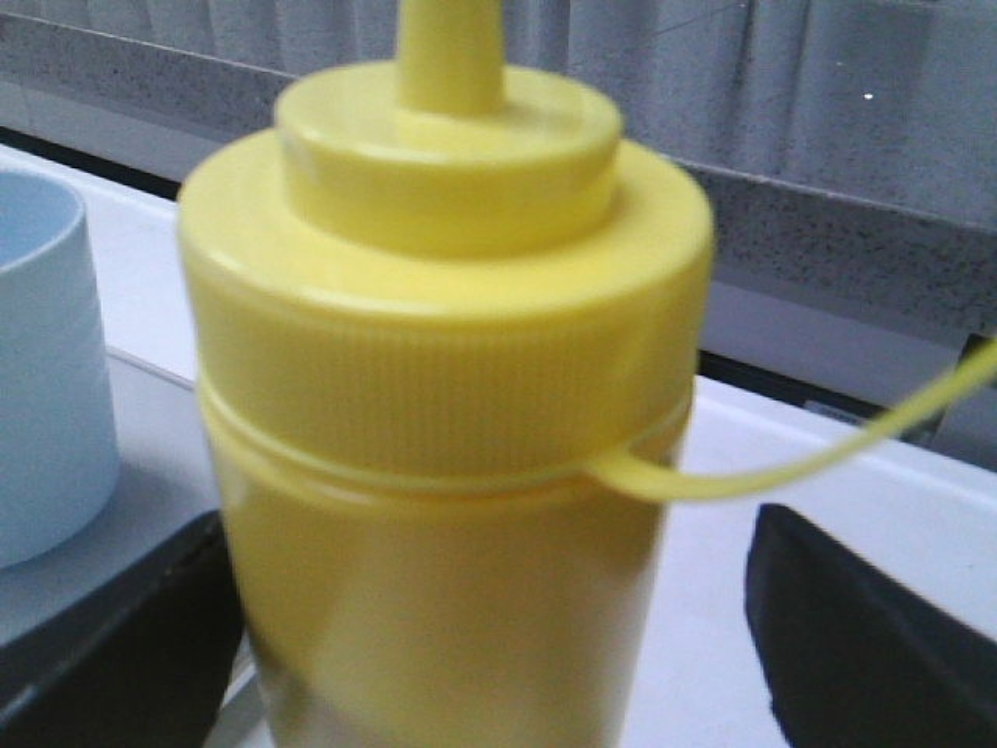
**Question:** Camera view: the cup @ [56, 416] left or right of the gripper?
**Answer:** left

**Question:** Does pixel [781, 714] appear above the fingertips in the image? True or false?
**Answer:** False.

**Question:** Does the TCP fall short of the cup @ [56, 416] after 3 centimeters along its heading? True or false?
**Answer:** True.

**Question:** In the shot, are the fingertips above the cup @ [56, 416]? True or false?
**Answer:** False.

